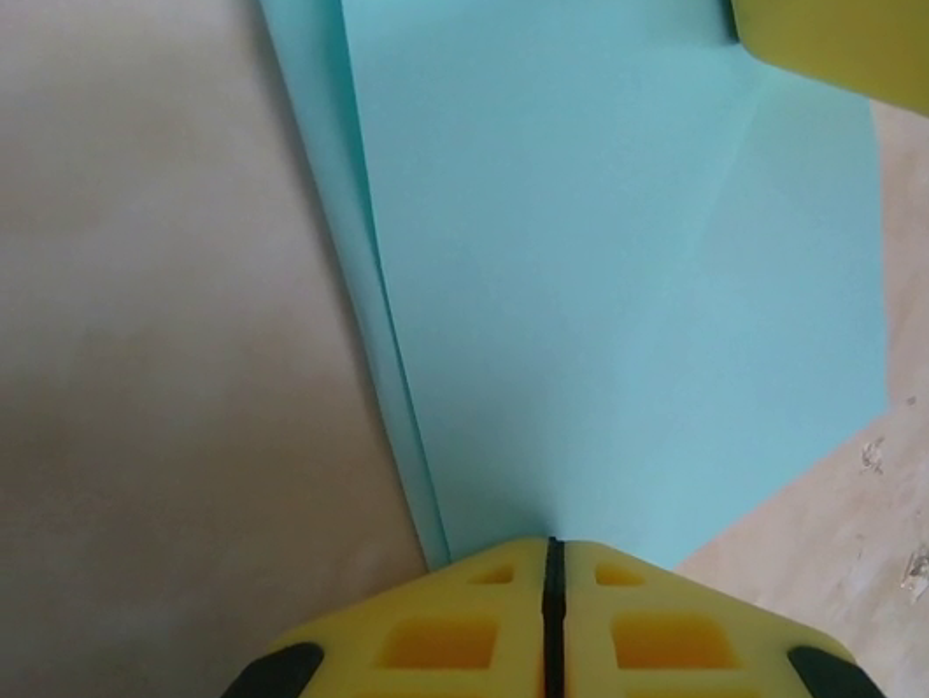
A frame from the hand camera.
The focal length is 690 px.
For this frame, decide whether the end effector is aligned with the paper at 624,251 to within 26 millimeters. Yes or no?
no
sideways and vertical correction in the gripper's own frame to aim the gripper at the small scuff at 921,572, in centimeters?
9 centimeters to the right and 5 centimeters down
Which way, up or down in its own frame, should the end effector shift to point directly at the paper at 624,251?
up
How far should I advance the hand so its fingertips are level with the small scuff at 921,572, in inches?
2 inches
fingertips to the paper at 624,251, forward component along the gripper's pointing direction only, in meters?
0.02 meters
